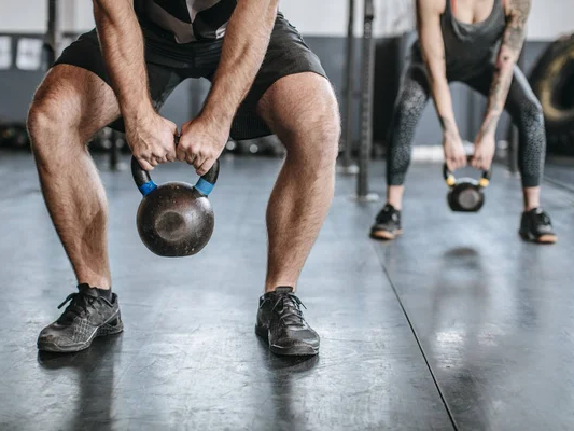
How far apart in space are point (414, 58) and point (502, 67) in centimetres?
36

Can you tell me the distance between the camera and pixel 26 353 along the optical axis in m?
1.55

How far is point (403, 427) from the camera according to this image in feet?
3.95

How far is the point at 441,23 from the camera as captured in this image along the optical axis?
9.25ft

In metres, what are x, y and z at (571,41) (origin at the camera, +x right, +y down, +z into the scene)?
(2.08, -1.27, 6.30)

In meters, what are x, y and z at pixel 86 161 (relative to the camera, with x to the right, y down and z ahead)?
(-0.39, -0.10, 1.65)

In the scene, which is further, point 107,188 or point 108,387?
point 107,188

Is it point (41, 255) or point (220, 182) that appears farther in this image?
point (220, 182)

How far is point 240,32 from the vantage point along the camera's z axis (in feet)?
4.93

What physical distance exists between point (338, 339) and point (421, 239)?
135cm

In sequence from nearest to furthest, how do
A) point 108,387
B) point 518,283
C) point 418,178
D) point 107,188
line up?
point 108,387, point 518,283, point 107,188, point 418,178

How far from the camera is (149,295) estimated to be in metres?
2.04

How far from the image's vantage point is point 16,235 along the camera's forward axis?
2907 millimetres

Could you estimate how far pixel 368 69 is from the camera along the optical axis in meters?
3.96

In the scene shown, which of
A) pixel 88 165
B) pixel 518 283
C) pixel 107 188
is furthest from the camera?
pixel 107 188

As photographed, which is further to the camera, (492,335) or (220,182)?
(220,182)

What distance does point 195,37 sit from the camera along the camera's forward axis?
1.68 m

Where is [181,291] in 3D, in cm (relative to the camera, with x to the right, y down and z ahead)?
(-26, 18, 209)

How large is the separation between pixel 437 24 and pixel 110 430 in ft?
6.50

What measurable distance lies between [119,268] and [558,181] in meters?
3.21

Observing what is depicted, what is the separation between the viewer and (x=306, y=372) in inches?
57.4

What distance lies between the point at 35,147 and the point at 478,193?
1.81 m

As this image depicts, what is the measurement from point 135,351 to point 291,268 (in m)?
0.35
